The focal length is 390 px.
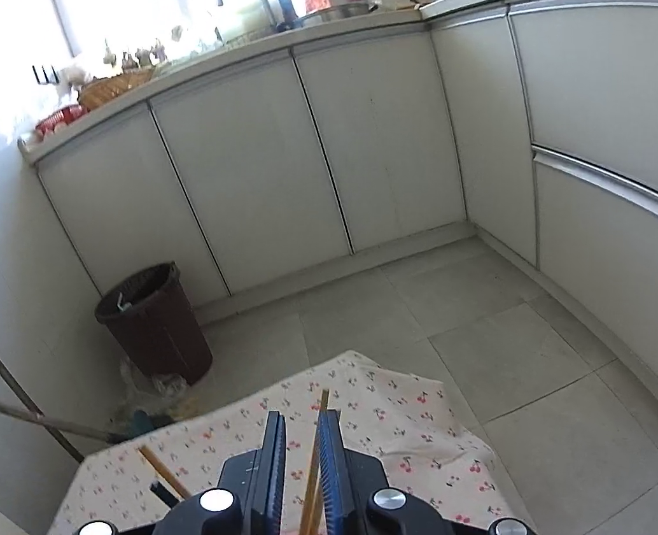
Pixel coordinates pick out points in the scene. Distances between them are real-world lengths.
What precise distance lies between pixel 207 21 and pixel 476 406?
160.9 centimetres

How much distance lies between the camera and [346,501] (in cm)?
7.3

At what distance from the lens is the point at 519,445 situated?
0.603 m

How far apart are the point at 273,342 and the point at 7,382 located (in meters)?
0.713

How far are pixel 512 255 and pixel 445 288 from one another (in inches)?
9.18

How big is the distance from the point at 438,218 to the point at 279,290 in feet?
1.840

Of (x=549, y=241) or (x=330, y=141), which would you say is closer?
(x=549, y=241)

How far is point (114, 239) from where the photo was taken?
1040 mm

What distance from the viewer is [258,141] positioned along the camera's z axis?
1.022 meters

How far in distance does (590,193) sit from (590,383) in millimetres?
382

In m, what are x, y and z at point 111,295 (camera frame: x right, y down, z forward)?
(-0.610, 0.061, 0.982)

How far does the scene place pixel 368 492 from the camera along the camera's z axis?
7.7cm

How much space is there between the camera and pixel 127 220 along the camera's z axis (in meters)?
1.028

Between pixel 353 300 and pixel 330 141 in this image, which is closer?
pixel 330 141

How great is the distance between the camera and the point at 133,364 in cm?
96.3

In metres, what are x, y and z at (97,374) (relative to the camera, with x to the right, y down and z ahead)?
(-0.640, 0.279, 0.921)

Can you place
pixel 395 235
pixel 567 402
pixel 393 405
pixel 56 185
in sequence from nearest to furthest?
pixel 393 405, pixel 567 402, pixel 56 185, pixel 395 235

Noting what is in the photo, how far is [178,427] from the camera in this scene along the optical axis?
1.636 ft

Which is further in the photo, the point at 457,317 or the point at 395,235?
the point at 395,235

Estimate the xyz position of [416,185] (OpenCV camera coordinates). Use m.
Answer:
(0.267, -0.254, 1.167)

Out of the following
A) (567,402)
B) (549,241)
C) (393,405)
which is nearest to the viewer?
(393,405)

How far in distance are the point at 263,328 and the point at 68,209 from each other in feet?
2.311

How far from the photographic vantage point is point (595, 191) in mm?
604
